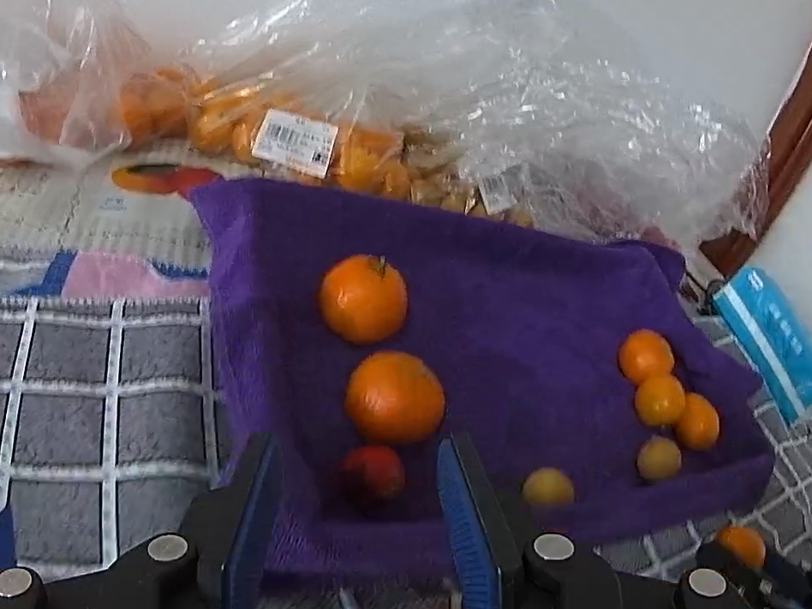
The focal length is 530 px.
[request] If the robot exchanged the positions of the small red fruit at x=375, y=478 and the small yellow fruit at x=546, y=486, would the small yellow fruit at x=546, y=486 appear on the right or left of the small red fruit at x=375, y=478?
[reply] Left
[request] For an arm entering from the left edge of the camera's view, which of the small yellow fruit at x=546, y=486 or the small red fruit at x=375, y=478 is first in line?
[reply] The small red fruit
